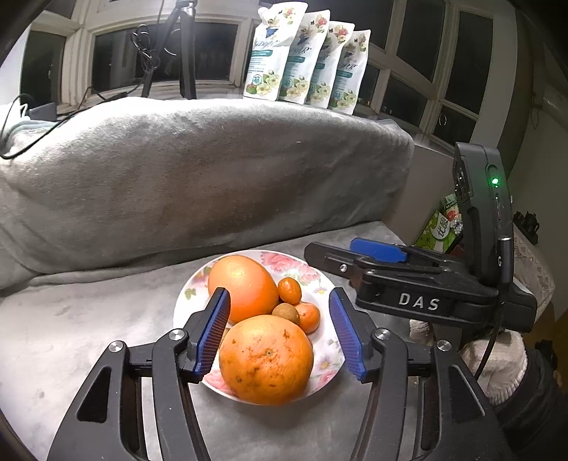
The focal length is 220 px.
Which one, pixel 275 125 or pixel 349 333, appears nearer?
pixel 349 333

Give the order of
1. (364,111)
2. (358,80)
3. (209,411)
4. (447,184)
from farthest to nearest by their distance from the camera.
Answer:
(364,111) > (447,184) > (358,80) > (209,411)

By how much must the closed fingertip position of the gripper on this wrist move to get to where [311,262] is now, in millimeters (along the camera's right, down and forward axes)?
(24, -15, 32)

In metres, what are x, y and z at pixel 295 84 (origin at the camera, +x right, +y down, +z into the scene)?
(0.031, -0.302, 0.361)

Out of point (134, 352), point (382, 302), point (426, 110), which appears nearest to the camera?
point (134, 352)

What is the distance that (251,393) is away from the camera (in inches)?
4.74

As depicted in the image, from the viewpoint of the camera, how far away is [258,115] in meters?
0.20

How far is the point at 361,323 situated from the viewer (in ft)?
0.27

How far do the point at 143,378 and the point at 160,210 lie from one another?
0.583ft

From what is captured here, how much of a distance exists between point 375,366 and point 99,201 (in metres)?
0.25

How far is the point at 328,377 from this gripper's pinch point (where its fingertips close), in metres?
0.11

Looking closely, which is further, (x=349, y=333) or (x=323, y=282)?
(x=323, y=282)

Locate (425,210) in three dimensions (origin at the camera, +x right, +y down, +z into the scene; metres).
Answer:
(0.458, -0.081, 0.577)

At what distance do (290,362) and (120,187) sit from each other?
21.4 cm

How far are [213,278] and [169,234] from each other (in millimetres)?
85

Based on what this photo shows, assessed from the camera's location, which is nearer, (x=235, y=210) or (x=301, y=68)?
(x=235, y=210)

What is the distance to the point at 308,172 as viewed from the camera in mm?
280

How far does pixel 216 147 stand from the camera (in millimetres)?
200

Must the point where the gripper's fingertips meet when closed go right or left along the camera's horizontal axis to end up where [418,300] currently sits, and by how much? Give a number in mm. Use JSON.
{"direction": "right", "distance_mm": 71}

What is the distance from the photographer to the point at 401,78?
102.3 cm

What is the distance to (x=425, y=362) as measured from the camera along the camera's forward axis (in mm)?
57

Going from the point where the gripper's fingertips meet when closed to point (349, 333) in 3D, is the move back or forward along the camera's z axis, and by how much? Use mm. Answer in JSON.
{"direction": "back", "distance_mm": 51}

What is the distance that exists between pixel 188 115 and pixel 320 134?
158 millimetres

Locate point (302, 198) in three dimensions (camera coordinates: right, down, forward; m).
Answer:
(0.033, -0.054, 0.308)

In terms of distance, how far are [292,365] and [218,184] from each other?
18.8 centimetres

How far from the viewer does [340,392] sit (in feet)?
0.57

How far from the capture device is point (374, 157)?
0.32 m
